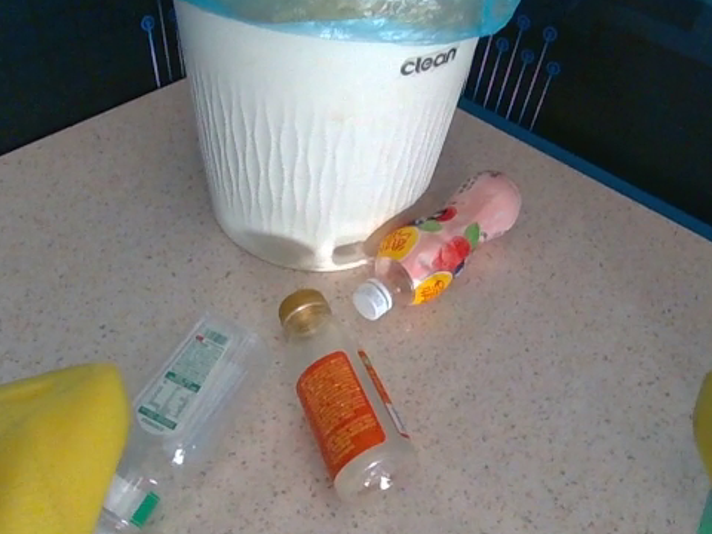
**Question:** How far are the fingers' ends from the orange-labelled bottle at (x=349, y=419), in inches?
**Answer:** 12.3 inches

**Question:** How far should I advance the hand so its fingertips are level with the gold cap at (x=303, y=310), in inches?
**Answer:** 11.5 inches

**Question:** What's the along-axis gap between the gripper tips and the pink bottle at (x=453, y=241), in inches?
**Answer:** 14.4 inches

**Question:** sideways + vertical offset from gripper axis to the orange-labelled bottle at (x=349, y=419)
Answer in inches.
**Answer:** left by 1.5 inches / down by 9.3 inches

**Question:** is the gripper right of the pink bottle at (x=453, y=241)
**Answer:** no

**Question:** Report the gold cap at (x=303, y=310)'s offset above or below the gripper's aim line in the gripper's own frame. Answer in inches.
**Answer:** down by 8.7 inches

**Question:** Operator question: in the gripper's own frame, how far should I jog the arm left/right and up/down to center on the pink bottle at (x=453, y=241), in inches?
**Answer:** right by 1.5 inches / down by 7.9 inches

